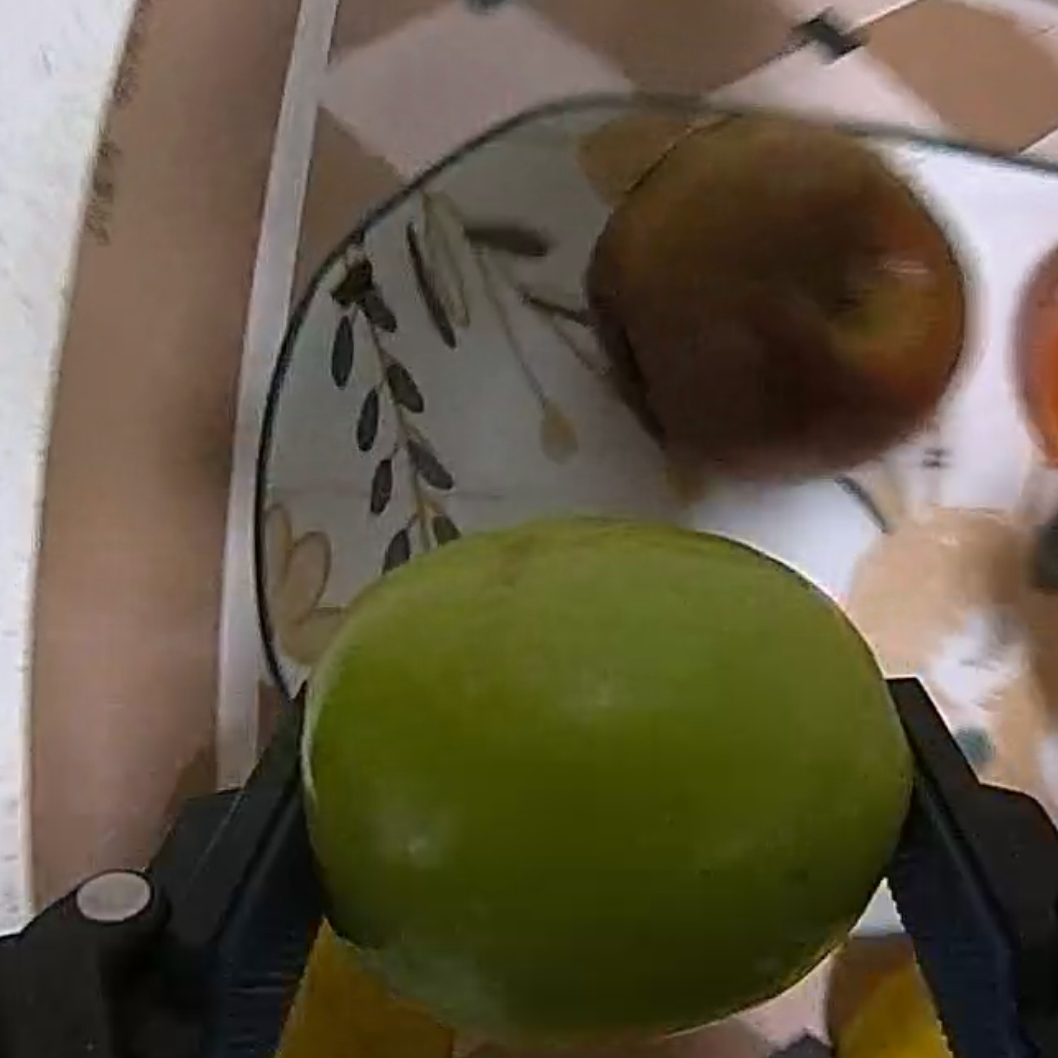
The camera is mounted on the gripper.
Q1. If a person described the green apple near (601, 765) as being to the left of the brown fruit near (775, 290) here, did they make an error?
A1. no

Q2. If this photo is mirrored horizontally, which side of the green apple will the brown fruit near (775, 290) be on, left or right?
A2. left

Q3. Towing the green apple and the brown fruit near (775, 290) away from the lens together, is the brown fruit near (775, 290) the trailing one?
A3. no

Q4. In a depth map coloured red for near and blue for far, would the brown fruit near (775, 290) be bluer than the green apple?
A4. yes

